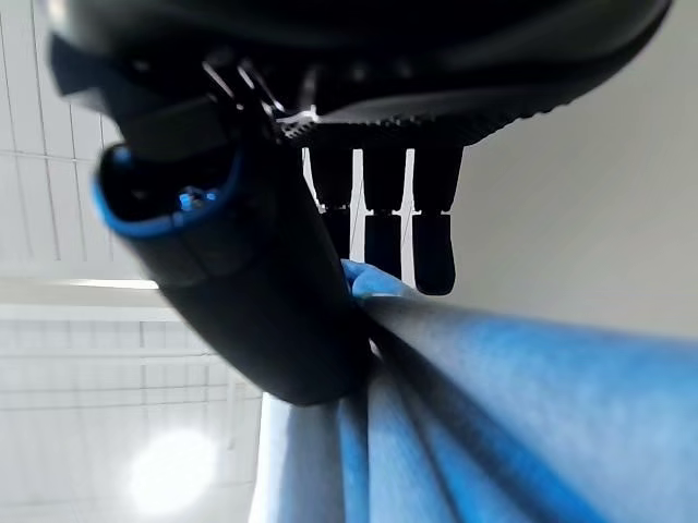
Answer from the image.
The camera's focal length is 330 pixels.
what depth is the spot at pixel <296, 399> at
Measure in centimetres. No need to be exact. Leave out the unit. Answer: 8
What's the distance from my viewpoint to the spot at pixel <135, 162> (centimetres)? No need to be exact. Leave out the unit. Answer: 6
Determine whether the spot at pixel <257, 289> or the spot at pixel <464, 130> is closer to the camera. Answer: spot at pixel <257, 289>
